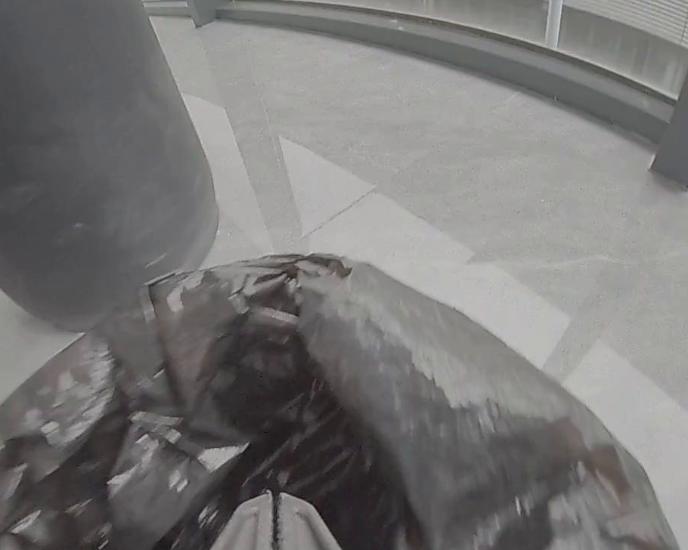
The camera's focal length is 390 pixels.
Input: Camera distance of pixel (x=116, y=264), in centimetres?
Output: ~35.0cm.
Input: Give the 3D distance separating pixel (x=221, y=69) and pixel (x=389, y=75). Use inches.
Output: ~17.3in.
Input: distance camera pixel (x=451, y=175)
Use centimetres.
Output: ~52.1cm.
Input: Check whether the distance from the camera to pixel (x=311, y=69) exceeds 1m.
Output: No.
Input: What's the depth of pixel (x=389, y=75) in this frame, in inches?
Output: ~29.4in.
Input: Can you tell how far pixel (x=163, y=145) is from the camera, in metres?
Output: ~0.354m.
